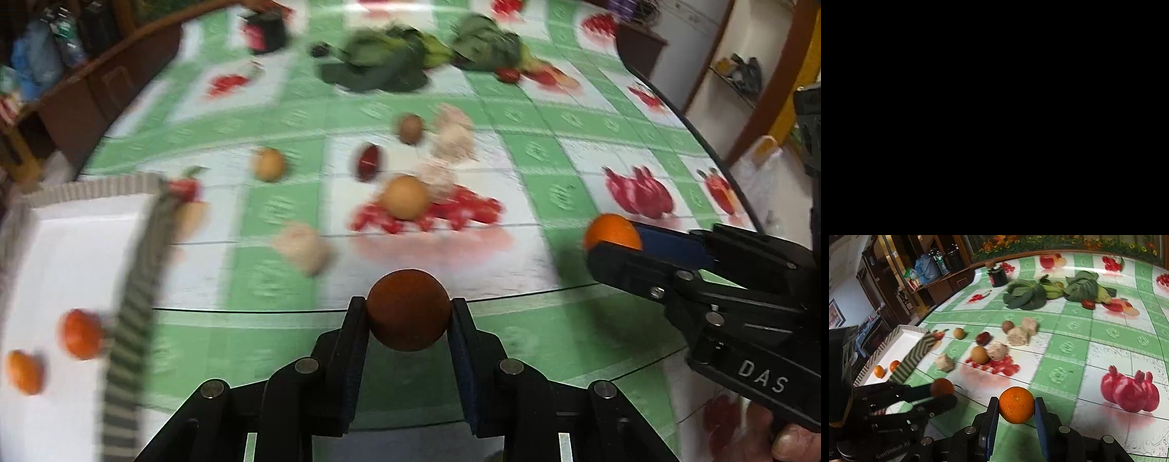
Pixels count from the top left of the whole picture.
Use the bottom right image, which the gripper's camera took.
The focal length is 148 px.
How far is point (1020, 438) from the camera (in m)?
0.14
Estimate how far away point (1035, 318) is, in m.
0.26
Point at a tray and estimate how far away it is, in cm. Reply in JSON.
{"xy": [900, 345], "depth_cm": 34.8}
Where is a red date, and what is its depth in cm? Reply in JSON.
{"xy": [983, 338], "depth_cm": 23.7}
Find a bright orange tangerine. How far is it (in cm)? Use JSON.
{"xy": [1017, 405], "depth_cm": 10.8}
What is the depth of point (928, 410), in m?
0.13
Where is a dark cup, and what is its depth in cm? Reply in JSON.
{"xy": [997, 277], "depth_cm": 40.8}
